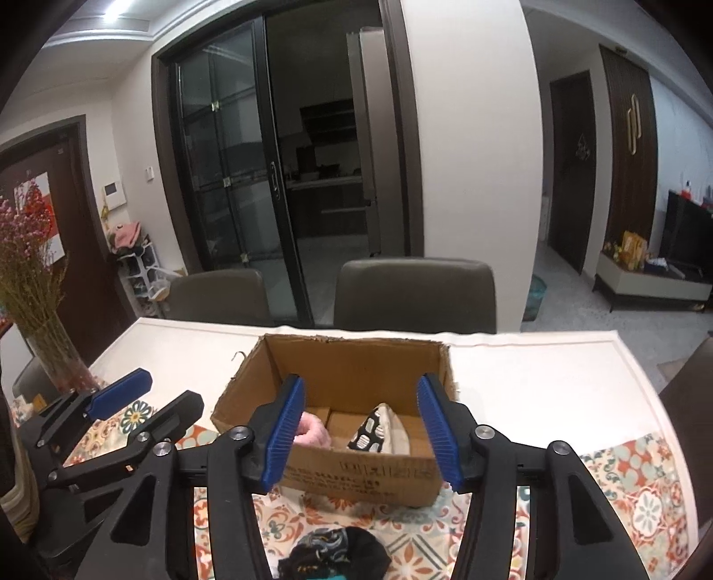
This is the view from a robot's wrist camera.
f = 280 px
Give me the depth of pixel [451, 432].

Close to 8.1 cm.

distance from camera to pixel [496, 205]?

It's about 110.3 cm away.

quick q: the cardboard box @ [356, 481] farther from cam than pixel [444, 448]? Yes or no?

yes

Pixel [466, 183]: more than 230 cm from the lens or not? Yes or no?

no

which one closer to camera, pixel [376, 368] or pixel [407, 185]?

pixel [376, 368]

